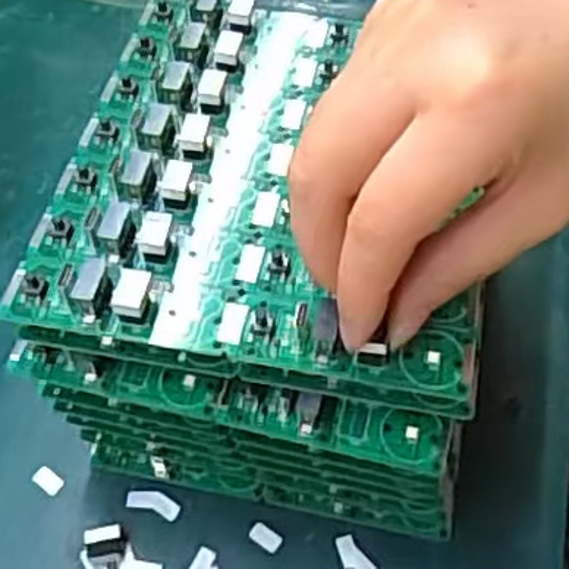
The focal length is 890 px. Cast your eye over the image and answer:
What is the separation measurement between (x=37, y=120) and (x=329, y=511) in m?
0.25

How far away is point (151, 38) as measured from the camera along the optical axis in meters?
0.32

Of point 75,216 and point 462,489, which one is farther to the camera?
point 462,489

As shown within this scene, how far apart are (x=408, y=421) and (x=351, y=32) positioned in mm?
147

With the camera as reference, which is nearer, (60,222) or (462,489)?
(60,222)

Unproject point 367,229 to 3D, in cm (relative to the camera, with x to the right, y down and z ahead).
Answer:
(2.0, -1.3, 21.3)

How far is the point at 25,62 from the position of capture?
478 millimetres

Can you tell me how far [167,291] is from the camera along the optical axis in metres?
0.27

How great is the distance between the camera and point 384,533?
0.33 meters

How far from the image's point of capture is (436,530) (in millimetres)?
332

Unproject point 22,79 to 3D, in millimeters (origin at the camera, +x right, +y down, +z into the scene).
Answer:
(-139, -109, 470)

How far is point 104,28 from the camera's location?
49.2 centimetres

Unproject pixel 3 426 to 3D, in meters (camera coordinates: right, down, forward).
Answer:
(-0.110, 0.055, 0.362)

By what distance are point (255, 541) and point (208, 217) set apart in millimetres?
125

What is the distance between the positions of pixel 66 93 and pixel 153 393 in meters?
0.24

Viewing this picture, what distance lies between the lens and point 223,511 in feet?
1.11

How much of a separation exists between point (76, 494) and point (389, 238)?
191mm

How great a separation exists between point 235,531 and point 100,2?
0.32 meters

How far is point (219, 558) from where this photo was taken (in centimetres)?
33.2

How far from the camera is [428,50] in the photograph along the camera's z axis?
202 mm
